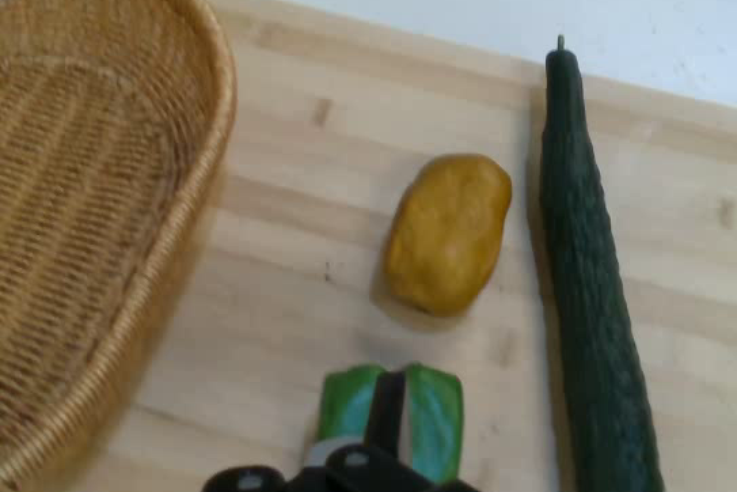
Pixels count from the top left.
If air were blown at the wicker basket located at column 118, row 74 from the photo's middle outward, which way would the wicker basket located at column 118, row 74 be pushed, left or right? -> Left
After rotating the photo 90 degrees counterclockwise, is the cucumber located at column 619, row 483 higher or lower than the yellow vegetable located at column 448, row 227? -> Higher
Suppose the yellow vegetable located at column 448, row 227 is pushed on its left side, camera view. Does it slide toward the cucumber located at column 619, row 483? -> Yes
